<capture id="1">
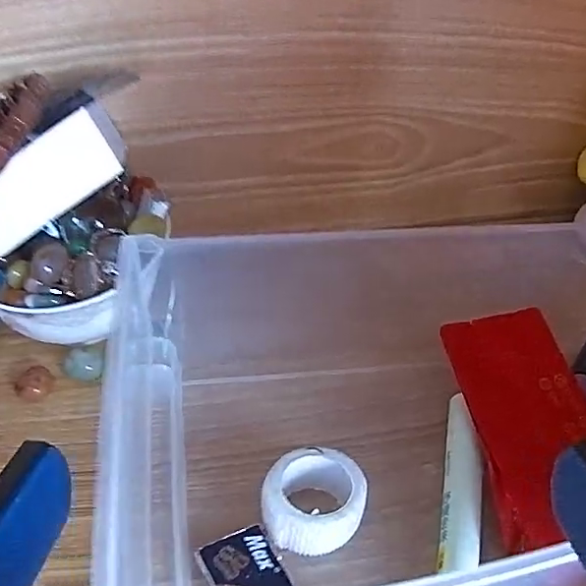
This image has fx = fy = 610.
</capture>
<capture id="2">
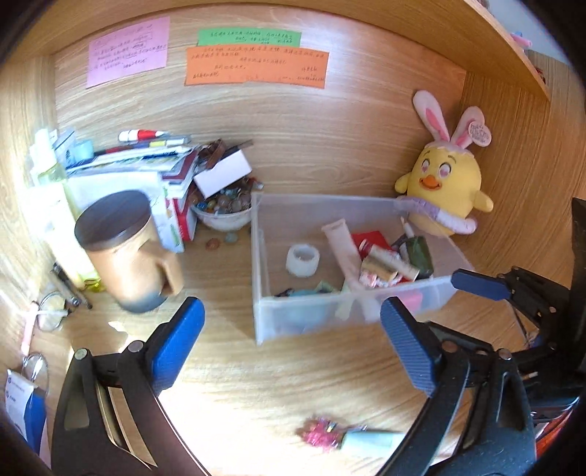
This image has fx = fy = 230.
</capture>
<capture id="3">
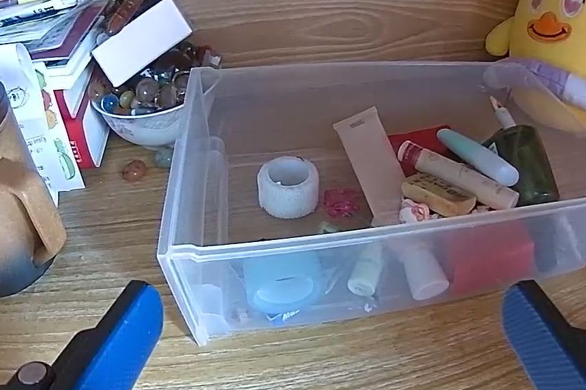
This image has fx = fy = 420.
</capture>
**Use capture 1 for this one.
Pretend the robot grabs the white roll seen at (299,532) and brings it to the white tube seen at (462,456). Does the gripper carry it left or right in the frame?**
right

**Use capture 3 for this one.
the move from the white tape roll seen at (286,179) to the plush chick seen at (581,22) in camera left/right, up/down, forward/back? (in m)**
right by 0.243; up by 0.132; forward by 0.021

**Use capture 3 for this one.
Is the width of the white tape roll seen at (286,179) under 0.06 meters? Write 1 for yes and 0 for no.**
1

